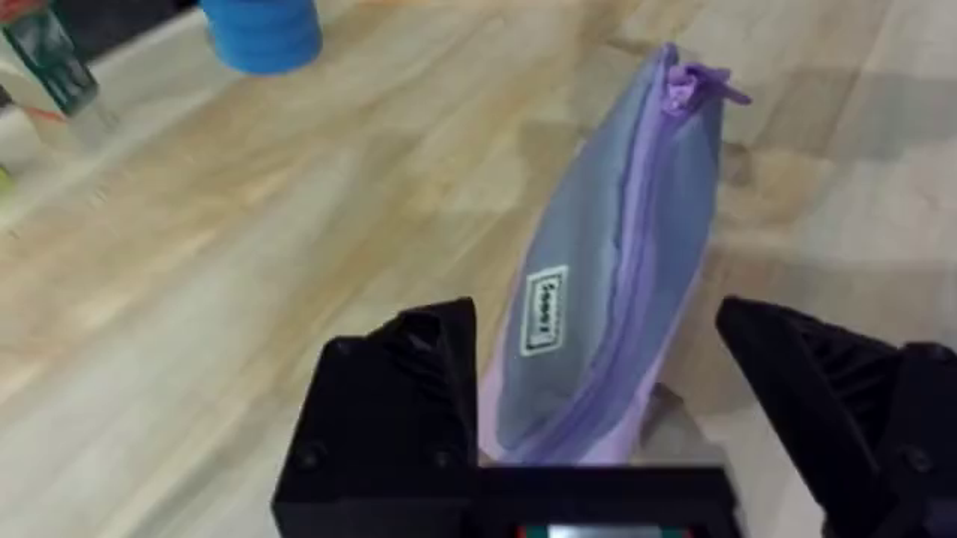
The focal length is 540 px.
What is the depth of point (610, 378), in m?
0.20
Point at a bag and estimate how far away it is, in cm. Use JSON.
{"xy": [613, 259], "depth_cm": 20.3}
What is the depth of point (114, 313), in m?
0.28
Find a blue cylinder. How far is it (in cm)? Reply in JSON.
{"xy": [266, 32], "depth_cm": 36.0}
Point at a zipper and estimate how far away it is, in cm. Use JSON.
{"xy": [693, 82], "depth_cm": 23.4}
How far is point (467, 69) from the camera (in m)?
0.41
